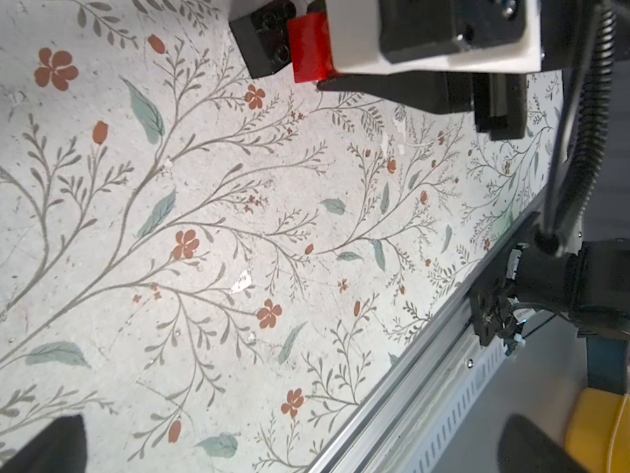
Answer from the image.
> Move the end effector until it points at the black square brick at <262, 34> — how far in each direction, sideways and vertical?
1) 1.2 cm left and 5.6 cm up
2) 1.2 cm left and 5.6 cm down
1
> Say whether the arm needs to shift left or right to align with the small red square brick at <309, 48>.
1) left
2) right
2
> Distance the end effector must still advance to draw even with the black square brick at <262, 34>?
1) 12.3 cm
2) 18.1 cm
2
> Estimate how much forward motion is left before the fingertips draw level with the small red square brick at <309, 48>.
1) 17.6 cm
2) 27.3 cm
1
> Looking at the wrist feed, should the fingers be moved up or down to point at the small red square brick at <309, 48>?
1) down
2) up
2
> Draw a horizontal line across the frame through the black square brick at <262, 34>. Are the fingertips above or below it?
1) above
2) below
2
